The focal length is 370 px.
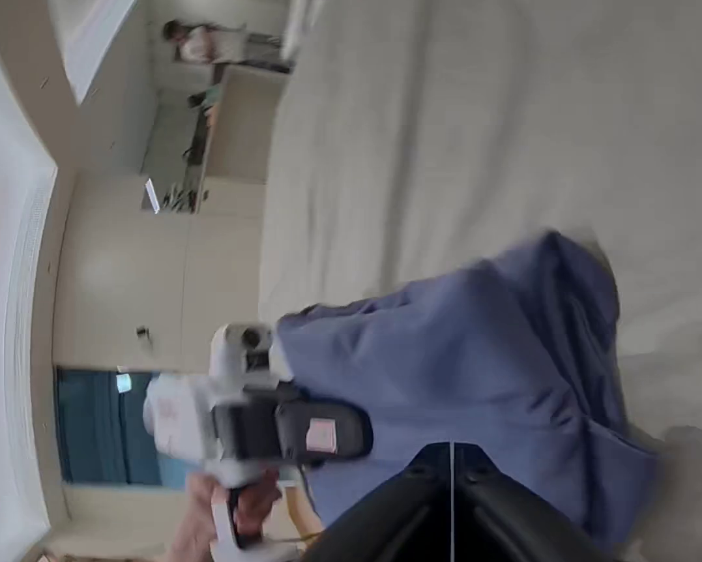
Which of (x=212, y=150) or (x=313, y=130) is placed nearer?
(x=313, y=130)

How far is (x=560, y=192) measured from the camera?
130 millimetres

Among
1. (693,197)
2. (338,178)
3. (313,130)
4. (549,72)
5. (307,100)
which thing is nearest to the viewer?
(693,197)

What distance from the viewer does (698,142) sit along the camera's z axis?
0.07 meters

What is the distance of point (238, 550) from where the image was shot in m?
0.28

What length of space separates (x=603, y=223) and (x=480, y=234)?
7.3cm

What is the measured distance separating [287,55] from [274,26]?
3.09 m

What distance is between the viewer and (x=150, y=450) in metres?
4.10

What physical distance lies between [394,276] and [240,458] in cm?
17.3

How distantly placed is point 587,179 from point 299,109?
31.98 inches

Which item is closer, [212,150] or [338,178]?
[338,178]

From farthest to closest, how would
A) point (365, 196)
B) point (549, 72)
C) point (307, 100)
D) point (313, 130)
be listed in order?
1. point (307, 100)
2. point (313, 130)
3. point (365, 196)
4. point (549, 72)

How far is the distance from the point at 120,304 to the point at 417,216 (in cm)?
362.1

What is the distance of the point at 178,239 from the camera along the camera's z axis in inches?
135.03

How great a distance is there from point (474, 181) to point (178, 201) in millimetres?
3979

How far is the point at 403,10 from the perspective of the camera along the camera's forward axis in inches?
10.82

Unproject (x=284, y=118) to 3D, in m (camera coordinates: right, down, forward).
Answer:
(-0.234, -0.517, 1.133)

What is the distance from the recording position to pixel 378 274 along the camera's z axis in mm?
301

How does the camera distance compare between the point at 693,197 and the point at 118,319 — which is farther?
the point at 118,319

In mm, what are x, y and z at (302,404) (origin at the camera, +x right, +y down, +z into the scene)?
(-32, 76, 224)

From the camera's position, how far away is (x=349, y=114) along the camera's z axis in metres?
0.40

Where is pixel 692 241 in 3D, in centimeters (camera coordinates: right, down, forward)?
(10.1, -1.3, 7.8)

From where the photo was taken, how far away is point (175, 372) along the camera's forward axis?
3.18m
